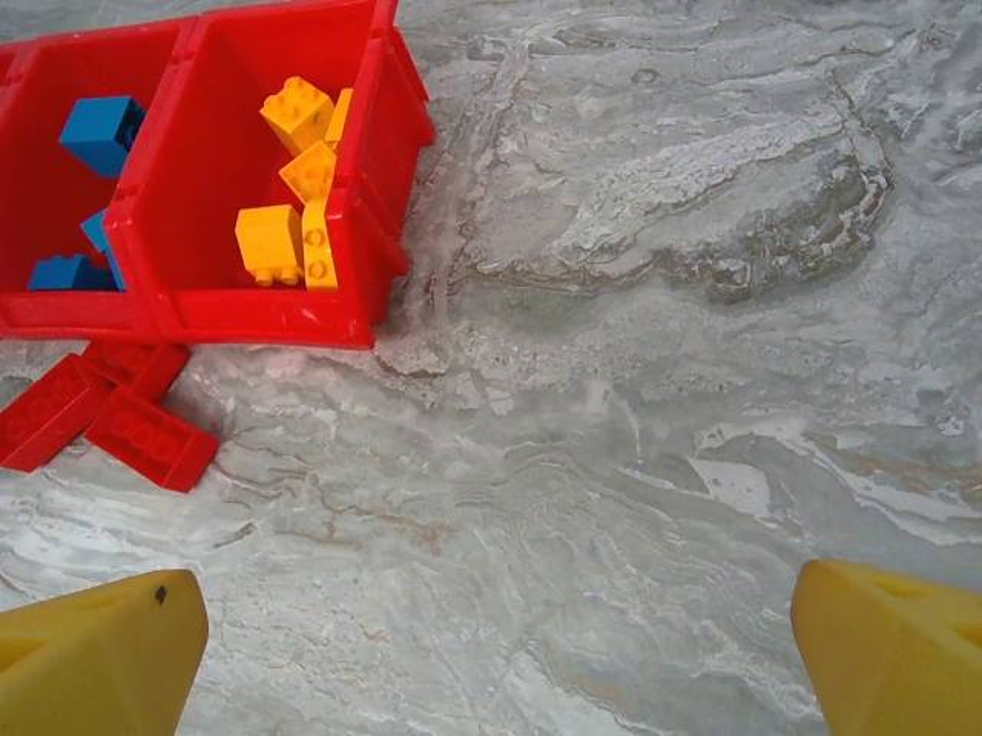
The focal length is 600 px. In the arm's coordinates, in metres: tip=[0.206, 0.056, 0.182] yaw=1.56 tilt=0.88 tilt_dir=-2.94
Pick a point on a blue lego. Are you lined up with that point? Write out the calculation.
Blue lego: pixel (100, 131)
Going straight down, the gripper lands at: (600, 615)
Error right in the image ~ -0.252 m
Error up in the image ~ 0.255 m
Image right, in the arm's axes = (cos(yaw), sin(yaw)) = (cos(1.56), sin(1.56)) = (0.011, 1.000)
Image up, in the arm's axes = (-sin(yaw), cos(yaw)) = (-1.000, 0.011)
Move = error right * image right + error up * image up = -0.252 * (0.011, 1.000) + 0.255 * (-1.000, 0.011) = (-0.258, -0.249) m
New position = tip + move = (0.206, 0.056) + (-0.258, -0.249) = (-0.052, -0.193) m
Length of the move = sqrt((-0.258)**2 + (-0.249)**2) = 0.359 m
Lined up (within 0.02 m)? 0.359 >= 0.02, so no
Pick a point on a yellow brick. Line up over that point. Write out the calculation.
Yellow brick: pixel (298, 114)
Going straight down, the gripper lands at: (600, 615)
Error right in the image ~ -0.143 m
Error up in the image ~ 0.263 m
Image right, in the arm's axes = (cos(yaw), sin(yaw)) = (cos(1.56), sin(1.56)) = (0.011, 1.000)
Image up, in the arm's axes = (-sin(yaw), cos(yaw)) = (-1.000, 0.011)
Move = error right * image right + error up * image up = -0.143 * (0.011, 1.000) + 0.263 * (-1.000, 0.011) = (-0.265, -0.140) m
New position = tip + move = (0.206, 0.056) + (-0.265, -0.140) = (-0.059, -0.084) m
Length of the move = sqrt((-0.265)**2 + (-0.140)**2) = 0.300 m
Already lined up (within 0.02 m)? 0.300 >= 0.02, so no
